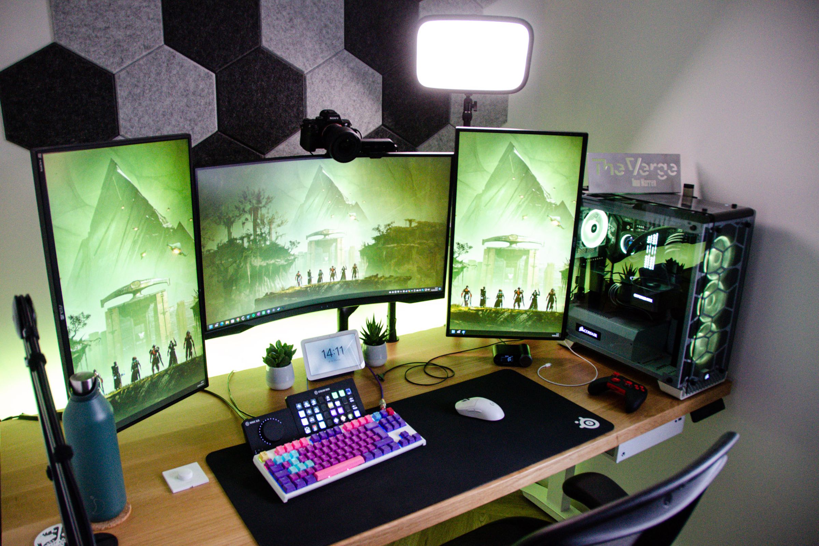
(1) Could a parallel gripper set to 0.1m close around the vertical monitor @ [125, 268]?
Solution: nope
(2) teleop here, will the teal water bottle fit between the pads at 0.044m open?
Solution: nope
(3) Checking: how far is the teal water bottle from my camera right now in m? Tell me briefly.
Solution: Somewhere near 1.35m.
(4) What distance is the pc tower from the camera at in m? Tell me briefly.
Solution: About 1.92m from the camera.
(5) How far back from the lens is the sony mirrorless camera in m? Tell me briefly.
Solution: Depth: 1.72m.
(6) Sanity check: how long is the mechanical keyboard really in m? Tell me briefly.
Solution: close to 0.32m
